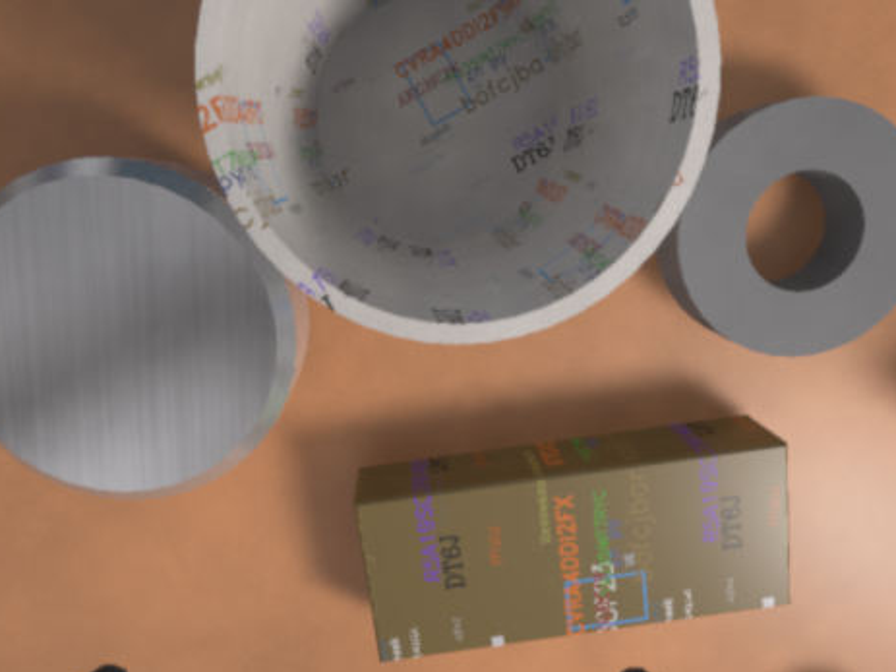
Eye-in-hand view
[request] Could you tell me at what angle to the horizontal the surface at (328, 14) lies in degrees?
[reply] 85 deg
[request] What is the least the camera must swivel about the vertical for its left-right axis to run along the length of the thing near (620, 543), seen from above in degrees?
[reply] 7 deg
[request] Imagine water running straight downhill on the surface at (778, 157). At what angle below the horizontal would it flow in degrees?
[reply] 0 deg
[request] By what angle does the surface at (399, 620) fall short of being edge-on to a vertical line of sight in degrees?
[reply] 90 deg
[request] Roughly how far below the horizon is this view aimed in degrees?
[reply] 77 deg
